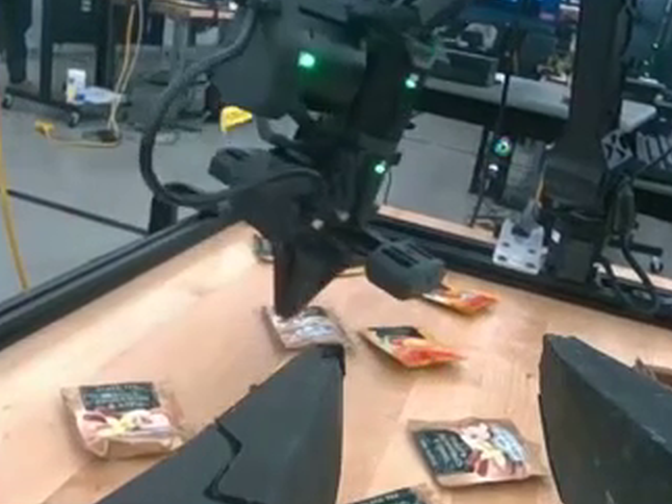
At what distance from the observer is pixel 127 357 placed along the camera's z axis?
0.464 metres

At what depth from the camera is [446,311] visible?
2.028 ft

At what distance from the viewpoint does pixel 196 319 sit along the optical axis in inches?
20.87

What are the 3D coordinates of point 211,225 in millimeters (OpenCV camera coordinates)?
(-127, -27, 698)

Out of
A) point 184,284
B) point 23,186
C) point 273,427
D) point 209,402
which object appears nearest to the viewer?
point 273,427

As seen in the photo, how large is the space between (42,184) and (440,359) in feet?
10.355

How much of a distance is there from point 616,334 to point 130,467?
468 mm

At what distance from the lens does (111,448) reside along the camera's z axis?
37.6cm

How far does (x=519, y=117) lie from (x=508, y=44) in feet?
0.909

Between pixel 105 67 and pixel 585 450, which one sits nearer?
pixel 585 450

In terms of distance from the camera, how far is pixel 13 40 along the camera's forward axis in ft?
14.547

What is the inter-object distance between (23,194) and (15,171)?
35.9 cm

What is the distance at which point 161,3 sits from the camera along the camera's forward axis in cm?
453.0

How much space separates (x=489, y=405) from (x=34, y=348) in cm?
31.2

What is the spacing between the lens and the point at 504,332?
600 millimetres

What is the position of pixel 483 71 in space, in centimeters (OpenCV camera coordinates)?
(27.6, -33.6, 123.6)

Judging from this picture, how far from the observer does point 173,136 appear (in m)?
4.434

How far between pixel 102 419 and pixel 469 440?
22.0 cm

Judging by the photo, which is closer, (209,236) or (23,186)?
(209,236)

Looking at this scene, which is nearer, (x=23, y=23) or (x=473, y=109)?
(x=473, y=109)

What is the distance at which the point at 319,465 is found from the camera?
83 millimetres

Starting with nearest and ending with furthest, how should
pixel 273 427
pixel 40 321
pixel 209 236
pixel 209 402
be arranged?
pixel 273 427 → pixel 209 402 → pixel 40 321 → pixel 209 236

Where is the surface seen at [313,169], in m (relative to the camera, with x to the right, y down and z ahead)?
(-0.014, -0.052, 0.425)
